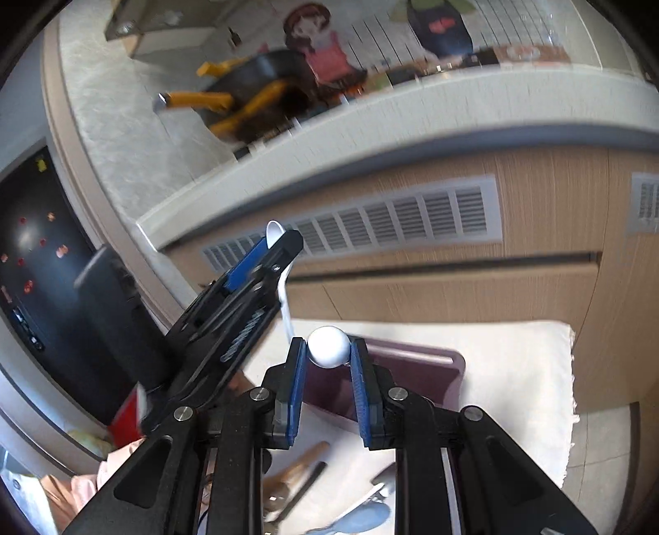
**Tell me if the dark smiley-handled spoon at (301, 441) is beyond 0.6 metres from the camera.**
No dark smiley-handled spoon visible.

**camera to the purple caddy distance pls
Measure in m.**
0.229

**Could you tell me how far apart the surface at (307, 440) and the surface at (523, 368) really are? Measure in m.**
0.302

**depth of the white cloth at (515, 371)
Measure in m.**
0.238

